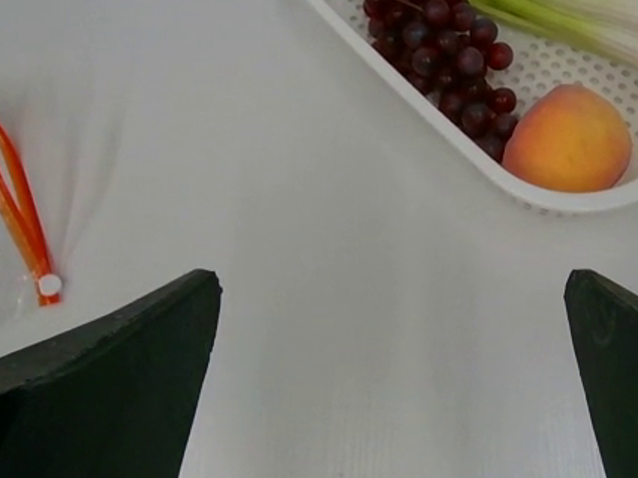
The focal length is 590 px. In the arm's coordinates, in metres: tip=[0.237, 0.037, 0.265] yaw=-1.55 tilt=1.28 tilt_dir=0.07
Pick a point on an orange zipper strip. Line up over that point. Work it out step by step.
Orange zipper strip: at (21, 218)
Spot straight below the gripper: (447, 386)
Offset right in the image ≈ -0.328 m
Offset up in the image ≈ 0.126 m
Image right, in the arm's axes = (cos(yaw), sin(yaw)) = (cos(-1.55), sin(-1.55)) = (0.021, -1.000)
Image up, in the arm's axes = (-sin(yaw), cos(yaw)) = (1.000, 0.021)
Move = offset right · image right + offset up · image up = -0.328 · (0.021, -1.000) + 0.126 · (1.000, 0.021) = (0.119, 0.331) m
New position = tip + move = (0.237, 0.037) + (0.119, 0.331) = (0.356, 0.368) m
Distance to move = √(0.119² + 0.331²) = 0.352 m
Lined up before the move (within 0.02 m)? 0.352 ≥ 0.02, so no
